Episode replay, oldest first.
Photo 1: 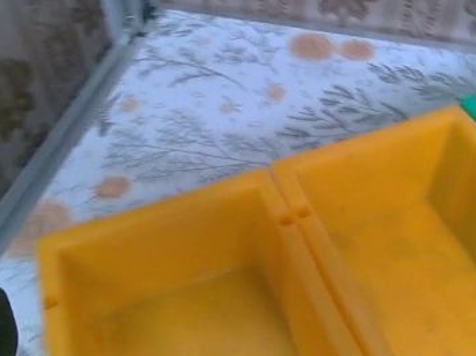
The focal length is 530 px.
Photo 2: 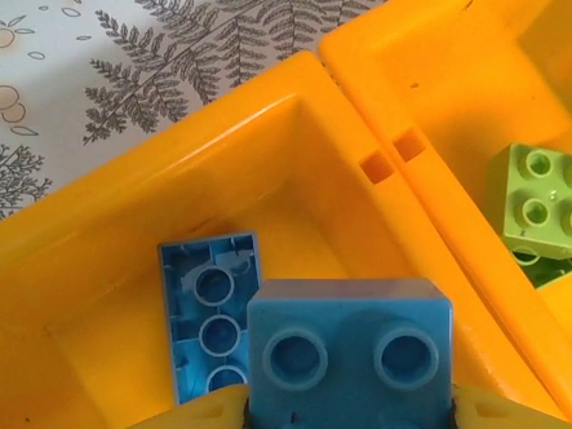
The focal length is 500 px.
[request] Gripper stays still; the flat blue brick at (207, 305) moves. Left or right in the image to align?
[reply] right
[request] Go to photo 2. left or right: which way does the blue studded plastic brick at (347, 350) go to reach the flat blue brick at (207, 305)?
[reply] left
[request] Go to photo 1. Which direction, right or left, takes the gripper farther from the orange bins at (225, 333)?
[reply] right
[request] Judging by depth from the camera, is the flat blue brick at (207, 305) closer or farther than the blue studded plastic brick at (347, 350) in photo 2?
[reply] farther
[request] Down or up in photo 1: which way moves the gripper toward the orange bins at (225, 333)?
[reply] down
